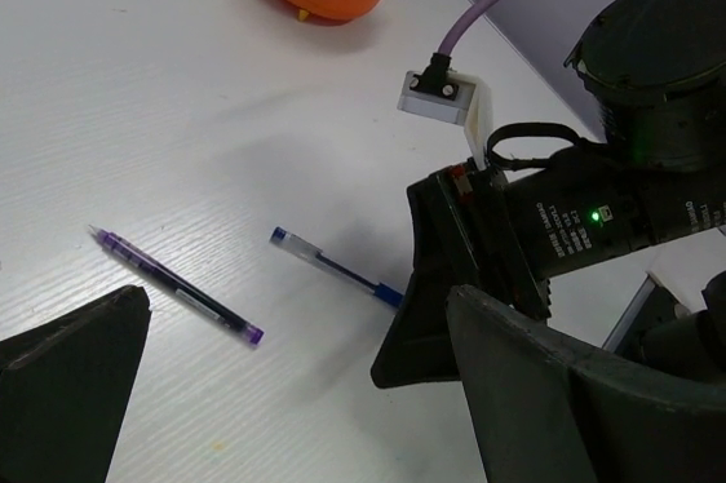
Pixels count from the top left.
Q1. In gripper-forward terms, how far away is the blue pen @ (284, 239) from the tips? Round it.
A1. About 14 centimetres.

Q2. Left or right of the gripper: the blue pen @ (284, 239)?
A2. Left.

